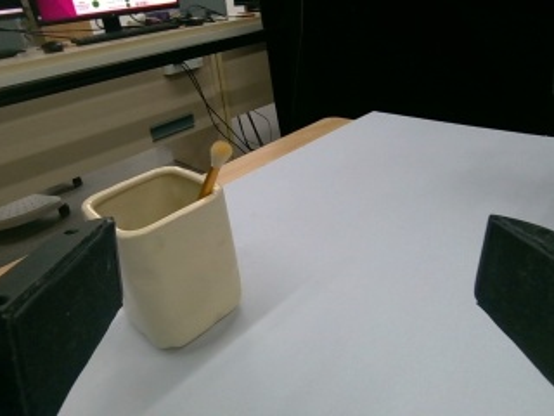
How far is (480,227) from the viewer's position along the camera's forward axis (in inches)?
14.53

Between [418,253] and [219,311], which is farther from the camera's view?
[418,253]

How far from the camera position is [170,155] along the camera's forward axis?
230.1 centimetres

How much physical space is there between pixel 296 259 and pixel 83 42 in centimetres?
142.9

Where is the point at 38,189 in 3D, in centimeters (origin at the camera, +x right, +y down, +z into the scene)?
(-84.4, -6.5, 128.2)

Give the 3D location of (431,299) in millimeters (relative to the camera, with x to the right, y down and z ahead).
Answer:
(120, 70, 297)

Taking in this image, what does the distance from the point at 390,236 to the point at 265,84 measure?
1.623 metres

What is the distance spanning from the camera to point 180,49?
1.140 meters

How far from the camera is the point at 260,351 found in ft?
0.882

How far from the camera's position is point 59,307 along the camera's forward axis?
0.213 feet

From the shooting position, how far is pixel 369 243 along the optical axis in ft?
1.201

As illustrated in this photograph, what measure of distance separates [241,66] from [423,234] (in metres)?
1.539

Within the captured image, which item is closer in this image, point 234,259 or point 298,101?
point 234,259

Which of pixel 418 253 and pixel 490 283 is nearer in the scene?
pixel 490 283

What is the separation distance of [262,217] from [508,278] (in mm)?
347

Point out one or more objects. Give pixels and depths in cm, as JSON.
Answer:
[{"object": "small wooden stick", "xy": [213, 163], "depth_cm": 23.3}, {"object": "cup", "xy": [175, 260], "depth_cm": 23.8}]

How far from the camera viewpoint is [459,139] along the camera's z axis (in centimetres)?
55.8

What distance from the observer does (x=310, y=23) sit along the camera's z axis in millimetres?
1454
